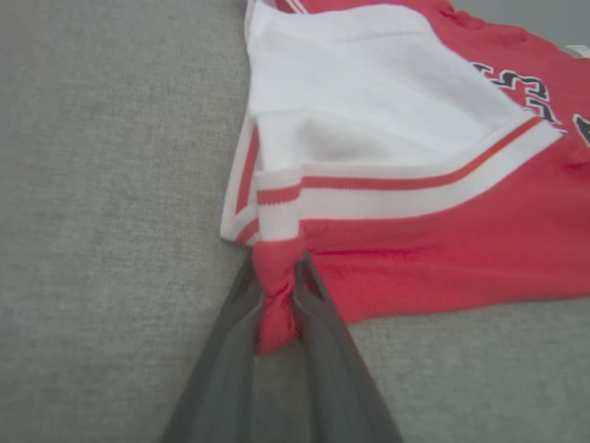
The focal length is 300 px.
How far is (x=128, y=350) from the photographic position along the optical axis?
7.3 cm

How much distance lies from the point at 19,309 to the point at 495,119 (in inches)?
7.50

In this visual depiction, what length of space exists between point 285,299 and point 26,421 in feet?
0.218

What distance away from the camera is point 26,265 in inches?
2.93

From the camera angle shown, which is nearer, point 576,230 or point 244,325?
point 244,325

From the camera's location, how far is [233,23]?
15.5 centimetres

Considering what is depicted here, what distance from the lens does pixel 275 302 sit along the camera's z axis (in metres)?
0.082

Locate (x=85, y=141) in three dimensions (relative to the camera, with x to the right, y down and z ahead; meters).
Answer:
(-0.068, -0.026, 0.096)

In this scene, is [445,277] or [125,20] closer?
[445,277]

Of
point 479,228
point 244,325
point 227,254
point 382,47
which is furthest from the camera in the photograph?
point 382,47

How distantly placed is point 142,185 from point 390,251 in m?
0.086

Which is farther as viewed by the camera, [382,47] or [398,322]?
[382,47]

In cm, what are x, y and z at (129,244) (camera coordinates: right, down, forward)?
(-4.7, 0.7, 8.4)

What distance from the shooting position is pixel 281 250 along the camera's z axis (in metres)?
0.083

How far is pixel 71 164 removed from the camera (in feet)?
0.297

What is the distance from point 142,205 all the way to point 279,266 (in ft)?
0.152

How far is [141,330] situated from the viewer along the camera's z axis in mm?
75

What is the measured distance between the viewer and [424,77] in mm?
147

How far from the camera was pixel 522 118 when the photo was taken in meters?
0.146

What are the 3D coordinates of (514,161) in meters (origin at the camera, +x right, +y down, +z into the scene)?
(0.095, -0.026, 0.134)

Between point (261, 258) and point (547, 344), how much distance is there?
0.372 feet

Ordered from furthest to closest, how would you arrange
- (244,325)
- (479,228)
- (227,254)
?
1. (479,228)
2. (227,254)
3. (244,325)

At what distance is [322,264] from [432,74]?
4.40 inches
